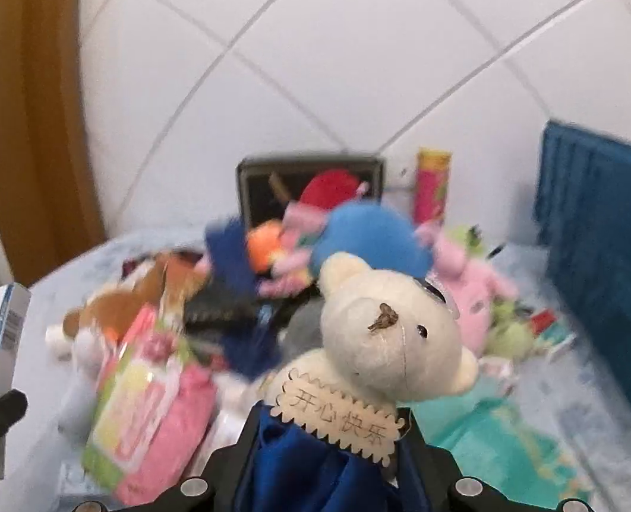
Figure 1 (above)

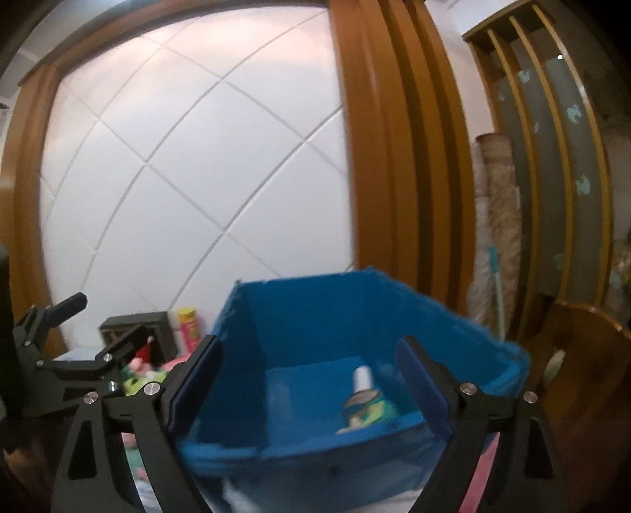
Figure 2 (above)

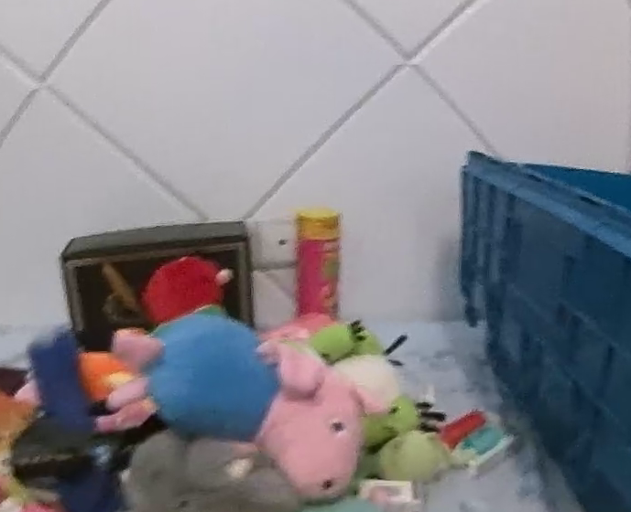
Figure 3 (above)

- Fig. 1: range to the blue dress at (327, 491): 3.2 inches
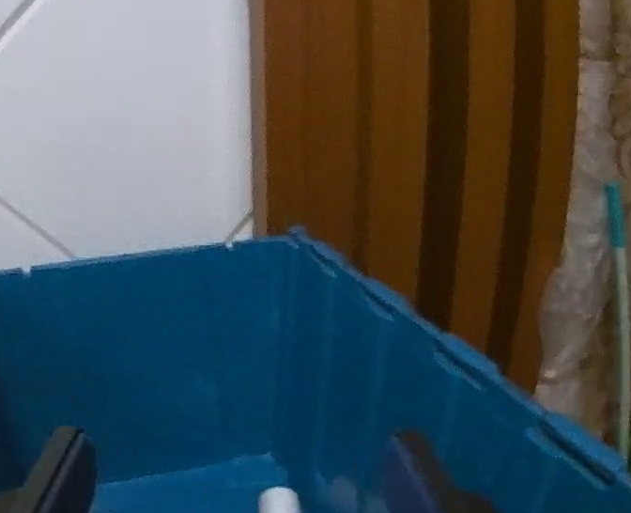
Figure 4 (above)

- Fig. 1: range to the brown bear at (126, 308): 15.8 inches
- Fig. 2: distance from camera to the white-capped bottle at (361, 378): 23.4 inches
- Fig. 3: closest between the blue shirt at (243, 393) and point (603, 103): the blue shirt at (243, 393)
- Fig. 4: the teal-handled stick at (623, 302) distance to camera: 35.4 inches
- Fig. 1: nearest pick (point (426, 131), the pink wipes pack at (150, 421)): the pink wipes pack at (150, 421)
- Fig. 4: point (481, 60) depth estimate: 27.8 inches
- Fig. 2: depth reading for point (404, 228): 28.1 inches
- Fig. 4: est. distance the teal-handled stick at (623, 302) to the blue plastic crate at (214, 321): 27.3 inches
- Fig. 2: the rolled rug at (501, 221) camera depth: 30.4 inches
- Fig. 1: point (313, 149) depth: 31.7 inches
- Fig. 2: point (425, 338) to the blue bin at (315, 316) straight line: 14.5 inches
